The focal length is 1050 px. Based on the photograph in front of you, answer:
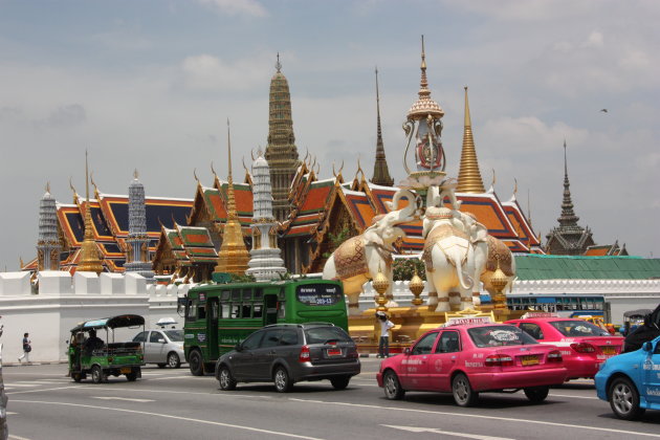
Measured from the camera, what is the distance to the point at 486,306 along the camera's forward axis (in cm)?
3175

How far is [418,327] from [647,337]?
1586cm

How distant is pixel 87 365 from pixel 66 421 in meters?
8.91

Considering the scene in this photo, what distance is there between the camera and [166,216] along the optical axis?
77500 mm

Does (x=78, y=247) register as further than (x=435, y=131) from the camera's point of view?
Yes

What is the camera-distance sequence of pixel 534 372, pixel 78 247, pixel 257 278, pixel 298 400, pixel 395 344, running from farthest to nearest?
pixel 78 247 > pixel 257 278 > pixel 395 344 > pixel 298 400 > pixel 534 372

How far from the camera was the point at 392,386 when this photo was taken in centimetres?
1606

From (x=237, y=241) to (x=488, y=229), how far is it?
14.6 m

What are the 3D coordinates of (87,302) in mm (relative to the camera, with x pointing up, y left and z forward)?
(-2780, 8197, 35344)

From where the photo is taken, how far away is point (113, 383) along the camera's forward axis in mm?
23172

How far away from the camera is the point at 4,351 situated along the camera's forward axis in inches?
1352

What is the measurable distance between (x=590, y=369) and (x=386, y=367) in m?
3.37

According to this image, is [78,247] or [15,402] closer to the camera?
[15,402]

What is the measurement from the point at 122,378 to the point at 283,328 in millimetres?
8132

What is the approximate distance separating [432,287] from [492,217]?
32.3 metres

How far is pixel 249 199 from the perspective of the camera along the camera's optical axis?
7062 centimetres

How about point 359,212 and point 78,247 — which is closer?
point 359,212

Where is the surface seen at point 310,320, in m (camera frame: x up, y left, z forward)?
(-2.21, 0.43, 23.06)

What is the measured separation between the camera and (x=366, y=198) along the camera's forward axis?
60.0m

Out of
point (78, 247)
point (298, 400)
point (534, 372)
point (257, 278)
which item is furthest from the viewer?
point (78, 247)

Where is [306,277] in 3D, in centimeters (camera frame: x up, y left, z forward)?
(-256, 106, 4684)

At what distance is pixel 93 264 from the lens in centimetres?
6412

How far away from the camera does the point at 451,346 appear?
14.8 metres
